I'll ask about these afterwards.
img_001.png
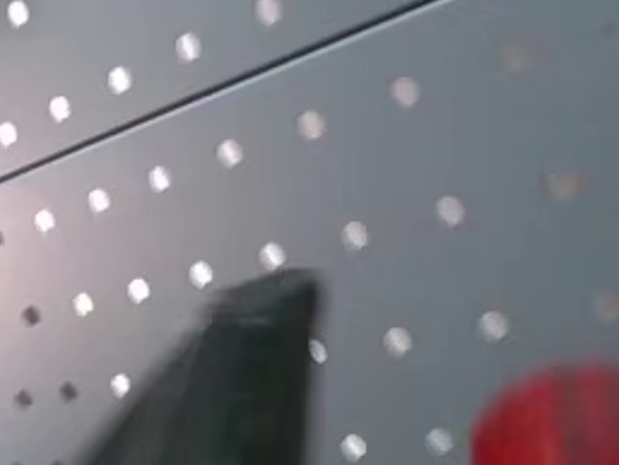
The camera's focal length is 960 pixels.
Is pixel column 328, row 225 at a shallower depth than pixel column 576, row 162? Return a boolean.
false
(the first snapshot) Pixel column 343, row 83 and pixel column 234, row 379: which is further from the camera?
It's pixel column 343, row 83.
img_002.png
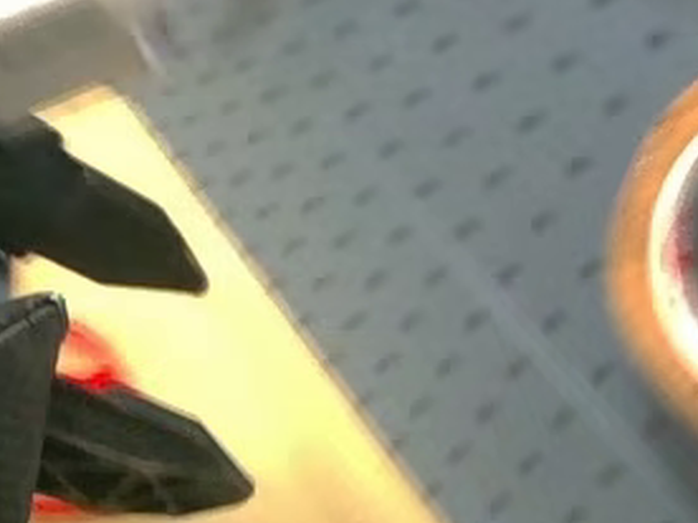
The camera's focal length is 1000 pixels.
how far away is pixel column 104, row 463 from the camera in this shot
I'd estimate 22.7 cm.
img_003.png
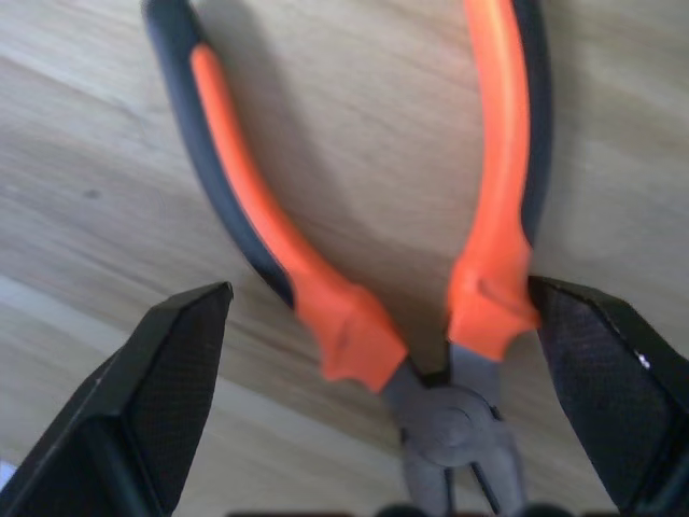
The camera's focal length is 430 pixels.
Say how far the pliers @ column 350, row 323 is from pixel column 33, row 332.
My estimate is 9.3 cm.
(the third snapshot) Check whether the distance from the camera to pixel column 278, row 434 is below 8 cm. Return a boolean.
false
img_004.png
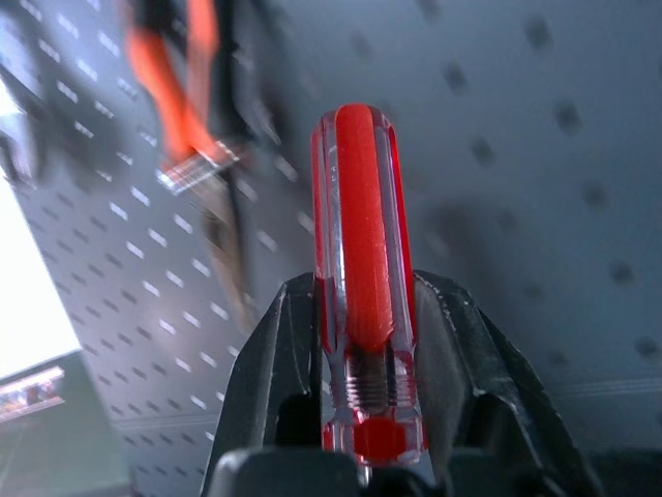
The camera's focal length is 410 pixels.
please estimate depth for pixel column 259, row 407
That's 6.2 cm.
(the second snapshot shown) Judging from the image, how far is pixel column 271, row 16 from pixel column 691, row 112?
Roughly 20.6 cm.
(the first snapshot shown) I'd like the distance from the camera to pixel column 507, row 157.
That's 18.4 cm.
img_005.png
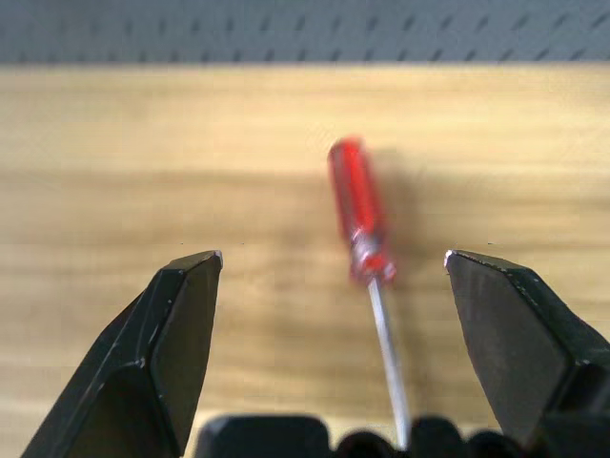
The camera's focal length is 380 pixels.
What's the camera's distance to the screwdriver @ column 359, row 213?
17.3 cm.
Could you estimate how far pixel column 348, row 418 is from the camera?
Roughly 14.6 cm.
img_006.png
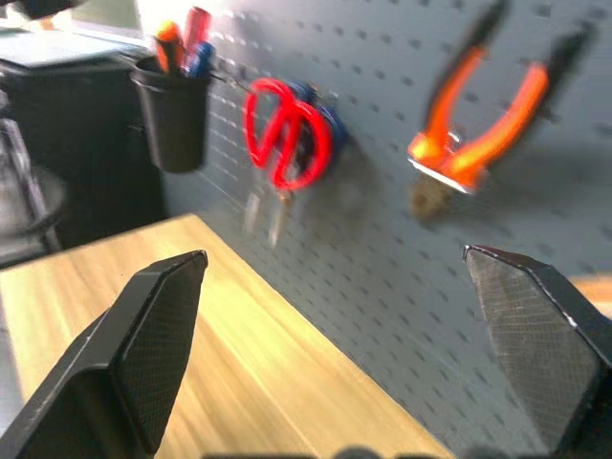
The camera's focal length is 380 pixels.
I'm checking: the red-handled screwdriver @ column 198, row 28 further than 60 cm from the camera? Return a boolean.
false
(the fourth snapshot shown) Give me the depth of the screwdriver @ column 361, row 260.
About 9.4 cm from the camera.
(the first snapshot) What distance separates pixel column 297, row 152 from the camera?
Roughly 21.2 cm.
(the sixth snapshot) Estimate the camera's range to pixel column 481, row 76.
21.9 cm from the camera.
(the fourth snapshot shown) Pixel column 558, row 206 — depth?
About 12.4 cm.
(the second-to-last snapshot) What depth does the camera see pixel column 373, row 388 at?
About 15.1 cm from the camera.
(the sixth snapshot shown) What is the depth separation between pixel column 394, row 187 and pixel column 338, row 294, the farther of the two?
Just about 10.2 cm.
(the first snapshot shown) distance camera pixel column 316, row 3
Looks like 19.8 cm.
